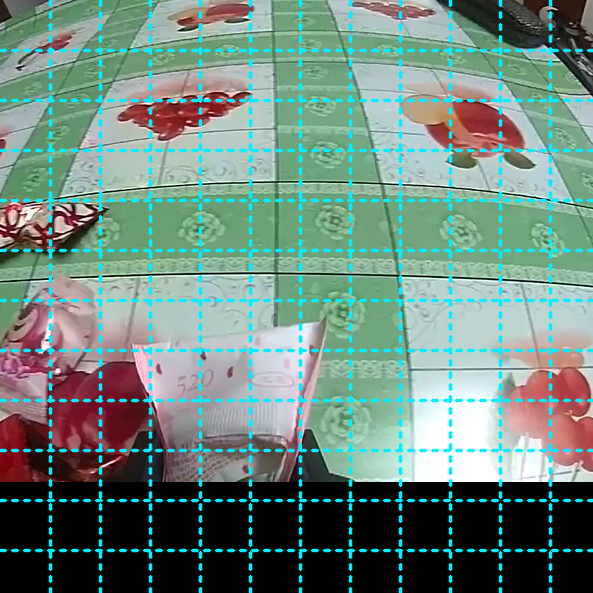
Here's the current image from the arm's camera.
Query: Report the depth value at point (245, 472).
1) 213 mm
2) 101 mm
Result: 2
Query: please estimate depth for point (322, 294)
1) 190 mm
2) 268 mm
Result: 1
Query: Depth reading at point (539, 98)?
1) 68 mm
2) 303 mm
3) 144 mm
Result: 2
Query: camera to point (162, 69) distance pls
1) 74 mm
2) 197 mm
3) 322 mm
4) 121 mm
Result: 3
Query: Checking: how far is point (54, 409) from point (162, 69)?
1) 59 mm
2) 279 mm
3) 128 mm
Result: 2
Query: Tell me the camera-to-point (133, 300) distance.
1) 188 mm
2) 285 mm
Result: 1
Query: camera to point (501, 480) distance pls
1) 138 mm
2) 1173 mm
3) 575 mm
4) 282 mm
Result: 1
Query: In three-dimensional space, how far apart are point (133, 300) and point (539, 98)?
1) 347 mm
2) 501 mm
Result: 1
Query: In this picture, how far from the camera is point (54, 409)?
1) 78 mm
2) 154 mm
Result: 2
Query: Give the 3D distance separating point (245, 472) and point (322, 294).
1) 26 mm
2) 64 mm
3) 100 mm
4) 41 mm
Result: 3
